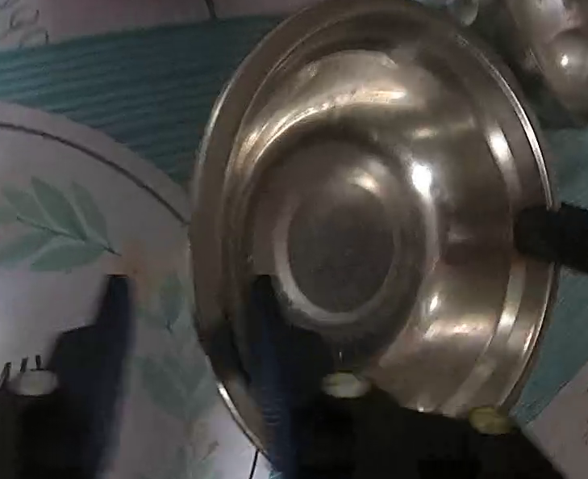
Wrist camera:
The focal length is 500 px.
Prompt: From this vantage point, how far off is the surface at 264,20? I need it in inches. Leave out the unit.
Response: 6.8

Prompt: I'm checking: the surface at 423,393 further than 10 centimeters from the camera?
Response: yes

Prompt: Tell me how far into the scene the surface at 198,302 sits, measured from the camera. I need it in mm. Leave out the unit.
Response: 106

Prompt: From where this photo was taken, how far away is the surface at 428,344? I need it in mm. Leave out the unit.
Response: 182

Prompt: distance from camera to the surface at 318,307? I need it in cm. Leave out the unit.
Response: 17.4

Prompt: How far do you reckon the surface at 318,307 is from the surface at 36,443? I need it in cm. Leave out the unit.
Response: 11.6

